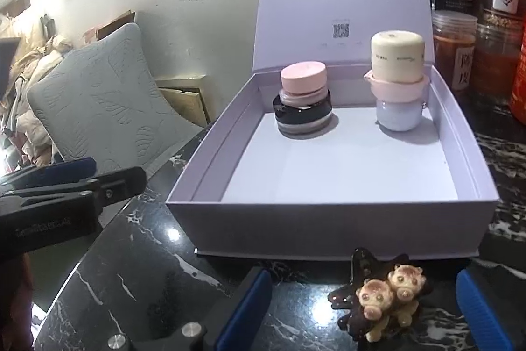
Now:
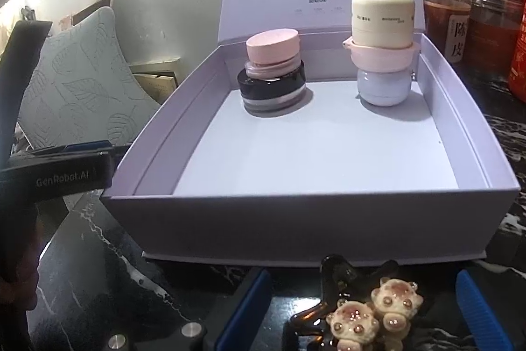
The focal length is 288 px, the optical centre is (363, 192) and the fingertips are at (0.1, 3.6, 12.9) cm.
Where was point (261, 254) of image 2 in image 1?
[297, 251]
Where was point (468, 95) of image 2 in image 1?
[466, 122]
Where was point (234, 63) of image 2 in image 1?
[268, 90]
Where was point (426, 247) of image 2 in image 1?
[430, 245]
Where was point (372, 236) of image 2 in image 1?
[388, 235]
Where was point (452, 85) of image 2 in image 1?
[454, 113]
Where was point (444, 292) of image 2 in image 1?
[445, 281]
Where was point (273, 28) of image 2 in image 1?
[303, 60]
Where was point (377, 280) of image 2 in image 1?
[392, 266]
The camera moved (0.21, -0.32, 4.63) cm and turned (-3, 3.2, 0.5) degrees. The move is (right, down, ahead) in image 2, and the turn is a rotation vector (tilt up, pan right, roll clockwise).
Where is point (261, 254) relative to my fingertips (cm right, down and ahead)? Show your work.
In image 1: (297, 251)
Lens distortion: too large to triangulate
Depth by eye ~ 14.4 cm
Right of the camera ~ -5.5 cm
Down from the camera ~ 3.3 cm
Offset = (right, down, depth) - fingertips = (-5.5, 3.3, 14.4) - (0.1, 3.6, 12.9) = (-5.6, -0.3, 1.5) cm
Between the fingers? no
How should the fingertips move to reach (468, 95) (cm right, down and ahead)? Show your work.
In image 1: (466, 122)
Lens distortion: too large to triangulate
Depth by eye ~ 16.8 cm
Right of the camera ~ 6.7 cm
Down from the camera ~ -6.2 cm
Offset = (right, down, depth) - fingertips = (6.7, -6.2, 16.8) - (0.1, 3.6, 12.9) = (6.6, -9.8, 3.9) cm
Between the fingers? no
